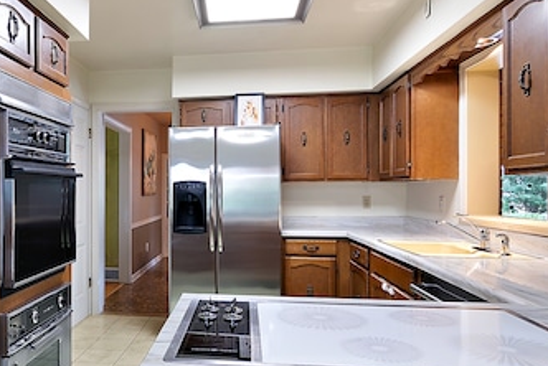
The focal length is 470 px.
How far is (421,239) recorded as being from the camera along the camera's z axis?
371cm

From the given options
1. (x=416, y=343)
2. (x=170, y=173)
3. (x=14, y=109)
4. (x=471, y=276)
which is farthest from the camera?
(x=170, y=173)

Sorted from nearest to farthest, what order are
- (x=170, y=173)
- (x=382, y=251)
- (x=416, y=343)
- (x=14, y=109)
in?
(x=416, y=343), (x=14, y=109), (x=382, y=251), (x=170, y=173)

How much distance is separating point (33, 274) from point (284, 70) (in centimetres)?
295

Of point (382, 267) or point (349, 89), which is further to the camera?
point (349, 89)

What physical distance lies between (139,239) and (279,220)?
3.47 metres

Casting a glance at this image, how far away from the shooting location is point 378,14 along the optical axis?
350cm

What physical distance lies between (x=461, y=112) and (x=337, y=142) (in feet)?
3.31

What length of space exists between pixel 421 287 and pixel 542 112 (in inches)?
37.8

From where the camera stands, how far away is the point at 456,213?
3.64 m

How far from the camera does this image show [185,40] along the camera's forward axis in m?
3.70

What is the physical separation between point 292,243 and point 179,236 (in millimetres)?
920

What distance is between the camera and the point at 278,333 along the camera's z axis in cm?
111

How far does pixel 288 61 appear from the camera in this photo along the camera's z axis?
4.21m

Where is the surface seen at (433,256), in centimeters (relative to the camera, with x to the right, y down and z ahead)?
(83, 41, 276)

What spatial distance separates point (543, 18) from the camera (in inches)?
82.5

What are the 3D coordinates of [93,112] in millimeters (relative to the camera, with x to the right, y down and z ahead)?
(-1777, -691, 4346)

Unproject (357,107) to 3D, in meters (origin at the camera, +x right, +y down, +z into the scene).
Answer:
(0.67, -0.64, 4.33)

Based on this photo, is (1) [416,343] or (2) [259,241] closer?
(1) [416,343]

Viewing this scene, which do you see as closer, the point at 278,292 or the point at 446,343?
the point at 446,343

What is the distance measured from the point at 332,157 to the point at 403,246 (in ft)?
4.21

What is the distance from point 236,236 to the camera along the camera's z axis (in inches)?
146

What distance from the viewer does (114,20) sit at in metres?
3.18
